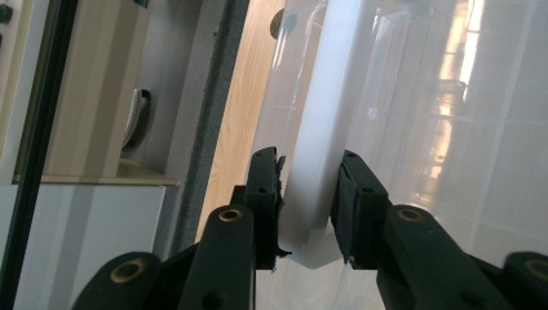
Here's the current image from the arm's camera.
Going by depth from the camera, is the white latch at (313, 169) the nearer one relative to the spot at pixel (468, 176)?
yes
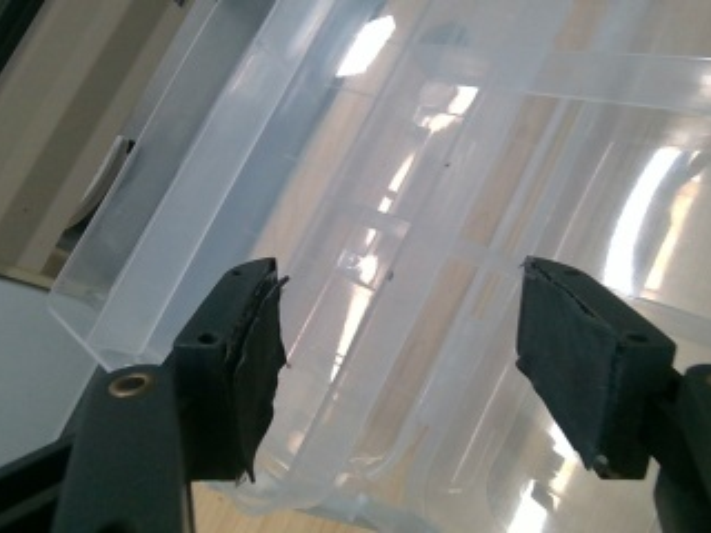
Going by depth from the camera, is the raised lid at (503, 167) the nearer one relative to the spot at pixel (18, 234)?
yes
